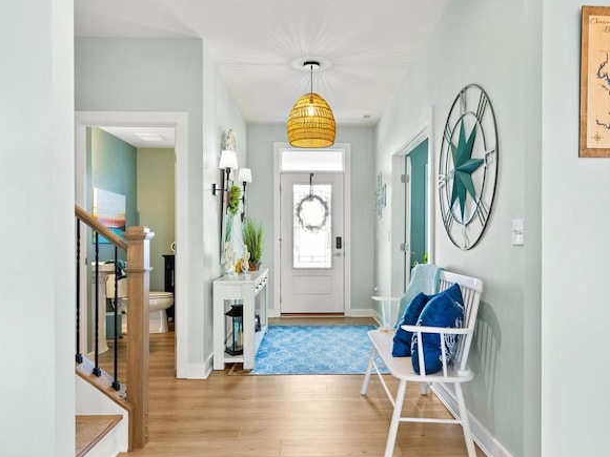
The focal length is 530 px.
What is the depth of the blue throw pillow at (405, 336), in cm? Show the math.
Edges: (421, 292), (397, 358)
True span ≈ 40.8 cm
Span in pixels = √((421 − 397)² + (358 − 292)²) = 70 px
Distance = focal length × true span / span in pixels = 530 × 40.8 / 70 = 308.9 cm
